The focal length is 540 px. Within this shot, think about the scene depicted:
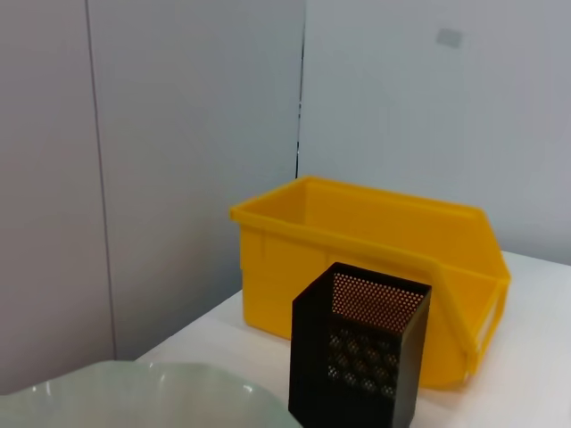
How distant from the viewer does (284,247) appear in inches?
17.73

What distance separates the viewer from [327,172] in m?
0.81

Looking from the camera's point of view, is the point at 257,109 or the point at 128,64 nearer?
the point at 128,64

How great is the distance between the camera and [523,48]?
664 millimetres

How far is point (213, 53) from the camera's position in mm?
571

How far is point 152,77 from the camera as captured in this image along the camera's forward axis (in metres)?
0.49

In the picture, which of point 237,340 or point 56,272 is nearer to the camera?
point 56,272

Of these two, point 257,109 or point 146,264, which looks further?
point 257,109

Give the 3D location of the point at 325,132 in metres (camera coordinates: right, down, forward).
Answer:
(0.069, -0.123, 0.797)

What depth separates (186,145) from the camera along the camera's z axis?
0.56 metres

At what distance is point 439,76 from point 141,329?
485 mm

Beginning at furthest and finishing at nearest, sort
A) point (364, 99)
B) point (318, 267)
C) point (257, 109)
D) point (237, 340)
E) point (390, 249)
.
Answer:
point (364, 99), point (257, 109), point (237, 340), point (318, 267), point (390, 249)

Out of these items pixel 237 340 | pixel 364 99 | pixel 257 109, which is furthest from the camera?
pixel 364 99

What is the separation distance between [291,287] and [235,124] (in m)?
0.25

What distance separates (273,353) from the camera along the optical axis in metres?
0.47

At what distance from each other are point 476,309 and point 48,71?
40.6 cm

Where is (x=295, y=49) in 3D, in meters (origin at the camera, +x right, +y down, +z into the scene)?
(0.024, -0.228, 0.746)

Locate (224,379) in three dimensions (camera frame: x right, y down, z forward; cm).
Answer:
(-3.5, 10.5, 35.1)

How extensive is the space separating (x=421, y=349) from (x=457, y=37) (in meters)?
0.47

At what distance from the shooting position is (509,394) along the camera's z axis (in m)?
0.43

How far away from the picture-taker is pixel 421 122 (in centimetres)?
74.0

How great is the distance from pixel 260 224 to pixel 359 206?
0.13 m

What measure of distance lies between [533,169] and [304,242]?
41.4 cm
